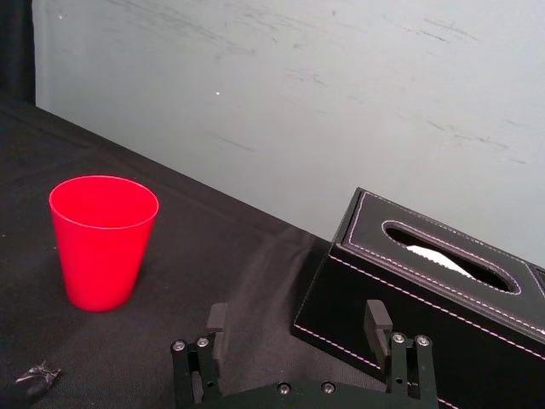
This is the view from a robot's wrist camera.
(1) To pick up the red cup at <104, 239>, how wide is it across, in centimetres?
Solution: Somewhere near 5.6 centimetres.
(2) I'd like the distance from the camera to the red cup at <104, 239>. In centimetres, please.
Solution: Depth: 19.5 centimetres.
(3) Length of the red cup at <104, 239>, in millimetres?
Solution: 94 millimetres or so.
